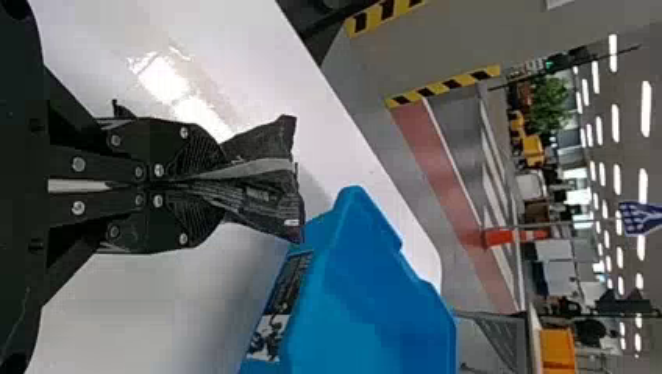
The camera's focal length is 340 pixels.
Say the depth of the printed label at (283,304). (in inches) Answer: That's 10.9 inches.
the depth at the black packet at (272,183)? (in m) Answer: I'd estimate 0.197 meters.
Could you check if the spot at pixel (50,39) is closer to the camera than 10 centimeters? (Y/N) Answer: N
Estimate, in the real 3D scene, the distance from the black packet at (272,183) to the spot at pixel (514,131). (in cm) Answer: Looks like 983.5 centimeters.
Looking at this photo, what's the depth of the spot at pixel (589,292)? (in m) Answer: It's 6.722 meters away.
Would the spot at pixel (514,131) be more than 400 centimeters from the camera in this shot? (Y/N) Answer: Y
